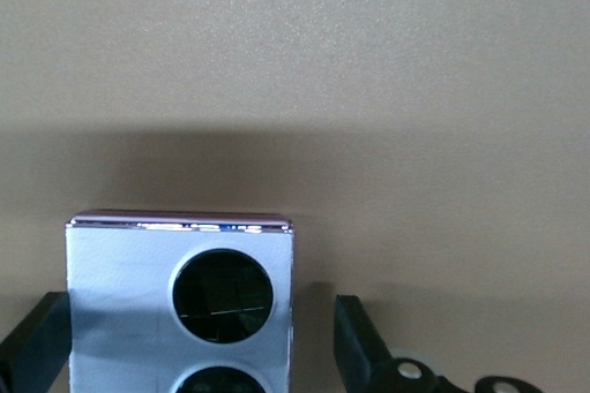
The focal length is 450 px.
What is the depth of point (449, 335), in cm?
15.9
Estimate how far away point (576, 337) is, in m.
0.16
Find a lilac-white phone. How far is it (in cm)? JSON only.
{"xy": [180, 309], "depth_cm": 14.5}
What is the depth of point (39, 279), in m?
0.16
